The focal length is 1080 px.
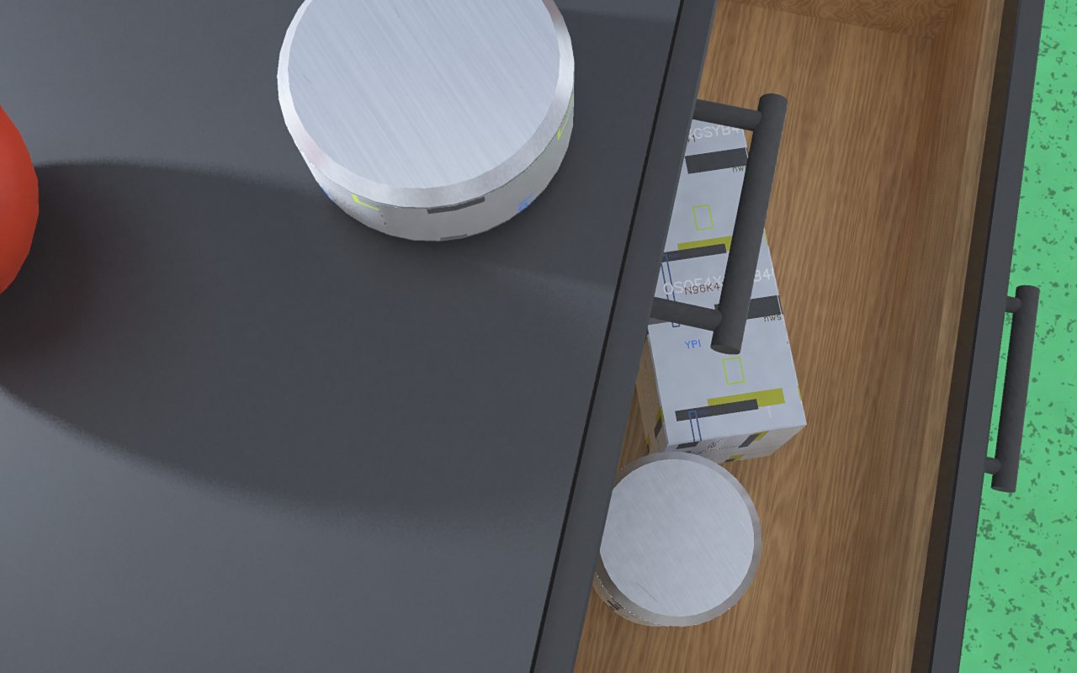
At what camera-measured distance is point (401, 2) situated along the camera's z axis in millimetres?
310

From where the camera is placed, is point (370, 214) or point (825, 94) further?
point (825, 94)

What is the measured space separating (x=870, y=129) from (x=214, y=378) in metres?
0.44

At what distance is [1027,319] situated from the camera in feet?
1.72

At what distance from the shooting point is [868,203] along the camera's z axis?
612 millimetres

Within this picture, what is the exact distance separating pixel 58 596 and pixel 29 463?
4.0 cm

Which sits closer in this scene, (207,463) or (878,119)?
(207,463)

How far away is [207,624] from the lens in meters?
0.30

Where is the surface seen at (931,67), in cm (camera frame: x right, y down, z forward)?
(22.8, -15.6, 62.6)

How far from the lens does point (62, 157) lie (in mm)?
338

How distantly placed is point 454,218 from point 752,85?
1.232 feet

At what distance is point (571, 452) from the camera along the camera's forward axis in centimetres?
31.0

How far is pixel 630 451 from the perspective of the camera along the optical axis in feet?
1.90

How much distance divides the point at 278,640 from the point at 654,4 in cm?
22.5

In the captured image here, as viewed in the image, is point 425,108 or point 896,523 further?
point 896,523

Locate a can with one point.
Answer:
[429,108]

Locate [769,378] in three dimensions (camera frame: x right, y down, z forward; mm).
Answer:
(105, 19, 492)

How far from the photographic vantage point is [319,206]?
33.2cm
